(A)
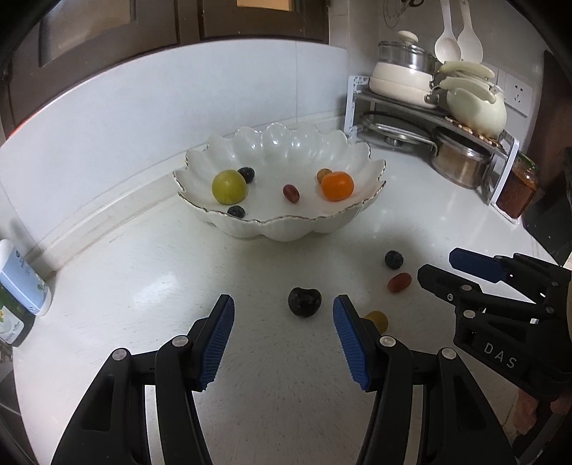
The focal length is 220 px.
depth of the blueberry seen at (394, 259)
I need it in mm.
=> Approximately 223 mm
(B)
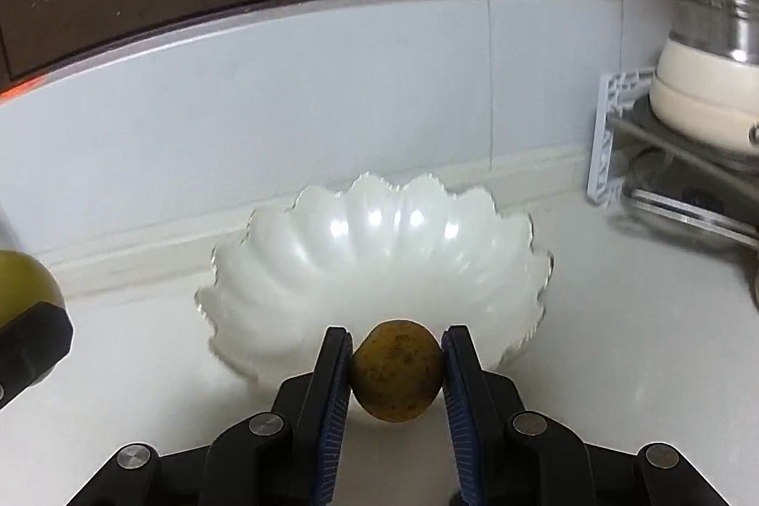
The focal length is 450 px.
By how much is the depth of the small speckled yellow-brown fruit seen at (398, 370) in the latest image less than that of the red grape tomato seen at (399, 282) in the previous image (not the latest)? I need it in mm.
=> 98 mm
